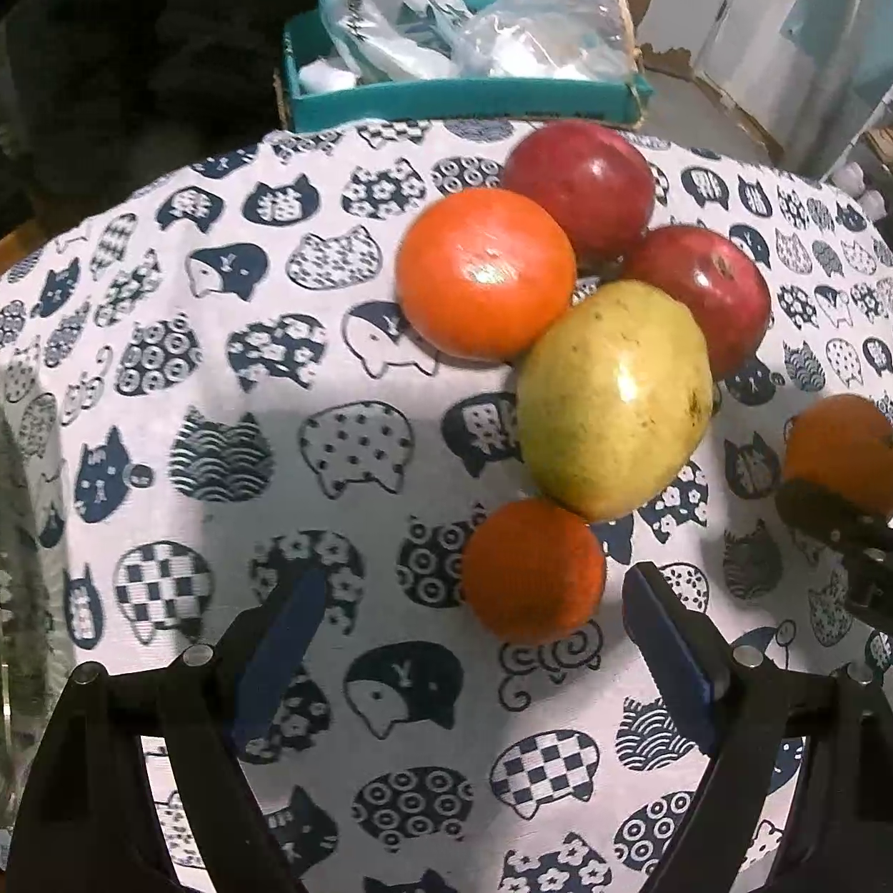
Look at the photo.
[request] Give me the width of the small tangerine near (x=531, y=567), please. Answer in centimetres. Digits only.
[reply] 4.1
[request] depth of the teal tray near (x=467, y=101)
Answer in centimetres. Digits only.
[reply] 28.6
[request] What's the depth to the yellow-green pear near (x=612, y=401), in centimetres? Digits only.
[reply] 11.2
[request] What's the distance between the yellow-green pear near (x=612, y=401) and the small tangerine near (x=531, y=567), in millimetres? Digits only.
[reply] 49
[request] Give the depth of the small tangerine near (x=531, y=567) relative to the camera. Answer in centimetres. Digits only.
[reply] 11.4
